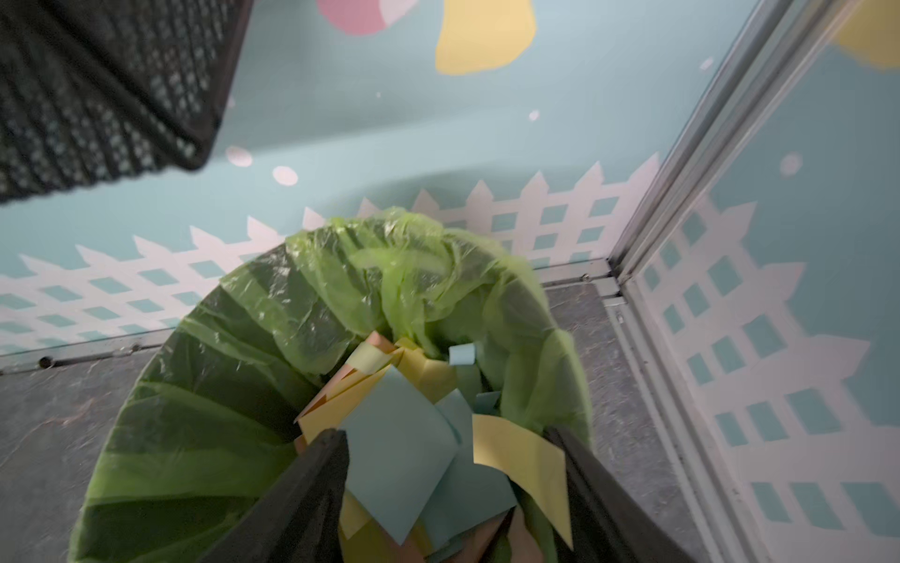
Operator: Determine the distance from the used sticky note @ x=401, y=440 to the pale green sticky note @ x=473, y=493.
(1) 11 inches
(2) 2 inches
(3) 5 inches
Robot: 2
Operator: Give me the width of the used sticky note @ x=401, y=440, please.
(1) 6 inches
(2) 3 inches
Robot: 2
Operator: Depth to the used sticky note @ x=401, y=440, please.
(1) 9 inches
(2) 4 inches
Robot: 1
